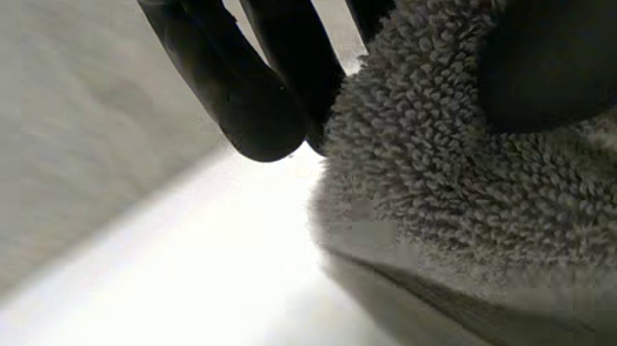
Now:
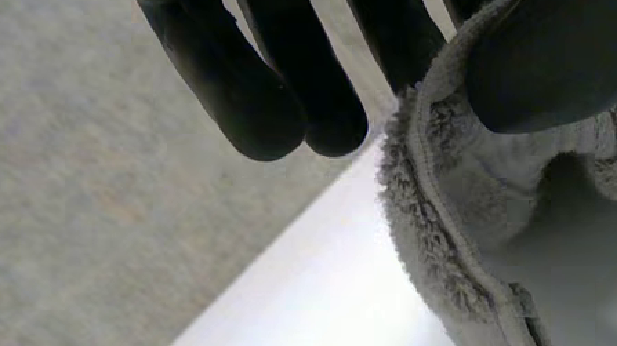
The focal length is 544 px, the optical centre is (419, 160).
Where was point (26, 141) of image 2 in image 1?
out of view
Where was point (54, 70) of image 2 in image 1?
out of view
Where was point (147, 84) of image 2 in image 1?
out of view
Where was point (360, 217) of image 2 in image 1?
[38, 343]
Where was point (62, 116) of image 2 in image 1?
out of view
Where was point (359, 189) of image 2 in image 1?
[61, 295]
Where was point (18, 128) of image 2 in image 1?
out of view
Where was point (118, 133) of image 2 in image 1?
out of view
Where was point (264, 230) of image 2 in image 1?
out of view
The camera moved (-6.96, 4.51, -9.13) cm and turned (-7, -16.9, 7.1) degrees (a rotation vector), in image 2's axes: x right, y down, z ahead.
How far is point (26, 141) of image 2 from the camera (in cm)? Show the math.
Same point in image 1: out of view, so can't triangulate
Estimated depth ≈ 56.2 cm
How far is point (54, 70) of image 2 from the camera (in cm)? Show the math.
Same point in image 1: out of view, so can't triangulate
Estimated depth ≈ 56.4 cm
